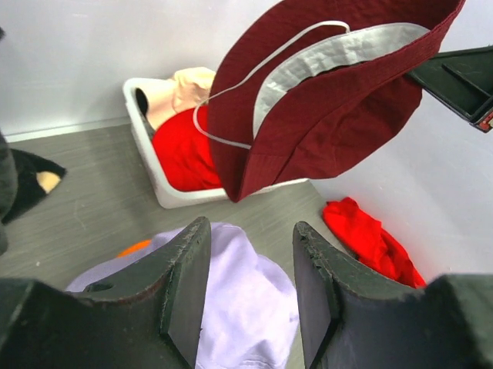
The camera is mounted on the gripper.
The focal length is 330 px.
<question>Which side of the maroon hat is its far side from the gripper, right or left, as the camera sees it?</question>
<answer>right</answer>
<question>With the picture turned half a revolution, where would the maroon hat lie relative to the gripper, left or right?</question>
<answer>left</answer>
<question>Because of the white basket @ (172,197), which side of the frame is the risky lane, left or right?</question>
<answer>left</answer>
